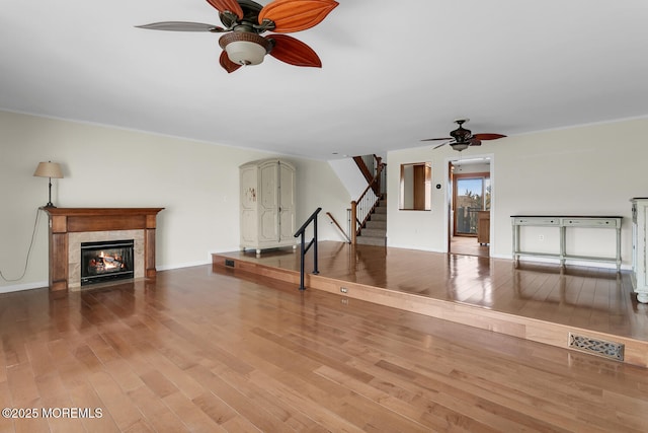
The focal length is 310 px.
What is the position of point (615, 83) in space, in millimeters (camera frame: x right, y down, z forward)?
(3484, -1588, 3738)

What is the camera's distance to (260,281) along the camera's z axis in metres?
5.35

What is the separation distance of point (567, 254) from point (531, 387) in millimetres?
4893

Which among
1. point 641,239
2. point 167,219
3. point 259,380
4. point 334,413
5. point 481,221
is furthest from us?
point 481,221

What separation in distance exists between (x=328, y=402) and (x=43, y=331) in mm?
3145

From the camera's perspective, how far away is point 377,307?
391cm

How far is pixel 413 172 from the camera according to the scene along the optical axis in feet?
35.2

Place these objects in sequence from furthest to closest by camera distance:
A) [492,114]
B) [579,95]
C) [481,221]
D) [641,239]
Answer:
[481,221] > [492,114] > [579,95] > [641,239]

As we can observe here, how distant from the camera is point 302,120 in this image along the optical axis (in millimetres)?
5312

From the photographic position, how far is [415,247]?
25.6 feet

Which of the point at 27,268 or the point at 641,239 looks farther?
the point at 27,268

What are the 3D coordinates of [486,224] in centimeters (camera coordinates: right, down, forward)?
(456, 23, 877)

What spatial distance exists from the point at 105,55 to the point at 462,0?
3173 mm

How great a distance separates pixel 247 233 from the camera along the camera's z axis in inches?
287

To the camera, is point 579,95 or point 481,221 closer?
point 579,95

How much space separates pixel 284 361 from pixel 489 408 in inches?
58.2

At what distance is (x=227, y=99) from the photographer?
14.0 ft

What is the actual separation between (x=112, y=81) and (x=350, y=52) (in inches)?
109

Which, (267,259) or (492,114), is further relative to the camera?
(267,259)

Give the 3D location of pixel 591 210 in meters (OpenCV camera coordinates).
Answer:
(4.83, -0.11, 5.63)

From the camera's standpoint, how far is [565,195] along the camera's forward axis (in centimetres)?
587

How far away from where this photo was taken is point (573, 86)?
383 centimetres

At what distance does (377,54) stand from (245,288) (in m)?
3.70
